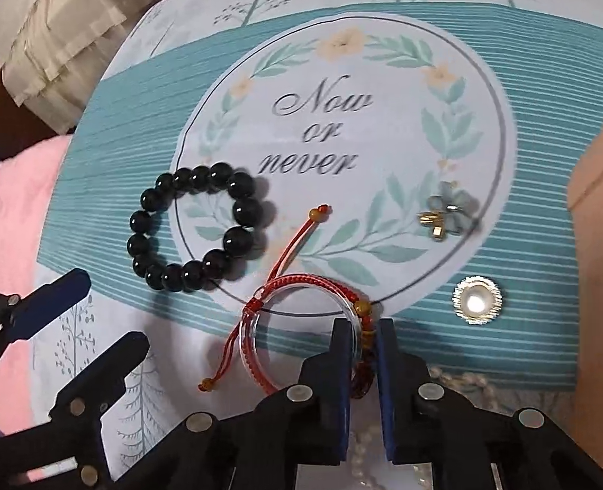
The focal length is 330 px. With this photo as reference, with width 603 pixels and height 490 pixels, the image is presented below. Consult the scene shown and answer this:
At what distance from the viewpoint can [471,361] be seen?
0.111 m

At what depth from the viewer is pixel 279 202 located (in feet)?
0.536

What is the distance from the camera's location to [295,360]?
140mm

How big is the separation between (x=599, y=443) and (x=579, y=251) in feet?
0.264

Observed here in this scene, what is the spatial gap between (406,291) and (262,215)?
0.081 m

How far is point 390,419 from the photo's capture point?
0.070 metres

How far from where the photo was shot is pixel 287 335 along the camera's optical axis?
0.145m

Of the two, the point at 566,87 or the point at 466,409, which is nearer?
the point at 466,409

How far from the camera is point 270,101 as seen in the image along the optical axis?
0.611 feet

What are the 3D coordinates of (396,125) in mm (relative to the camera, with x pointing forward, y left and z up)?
(149, -46, 60)

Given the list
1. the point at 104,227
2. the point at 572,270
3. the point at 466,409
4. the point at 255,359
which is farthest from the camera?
the point at 104,227

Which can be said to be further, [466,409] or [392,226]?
[392,226]

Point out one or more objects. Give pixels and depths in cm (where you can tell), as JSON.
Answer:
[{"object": "red cord bracelet", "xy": [294, 305]}, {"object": "round pearl brooch", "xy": [475, 302], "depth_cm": 11.2}, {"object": "flower brooch", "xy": [446, 215], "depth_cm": 12.9}]

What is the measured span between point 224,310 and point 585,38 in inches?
10.94

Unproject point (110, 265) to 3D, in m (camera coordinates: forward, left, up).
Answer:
(0.212, 0.144, -0.014)

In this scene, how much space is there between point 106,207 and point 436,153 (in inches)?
9.63

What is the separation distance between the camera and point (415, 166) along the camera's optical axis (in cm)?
14.0

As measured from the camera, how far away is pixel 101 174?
0.824 feet
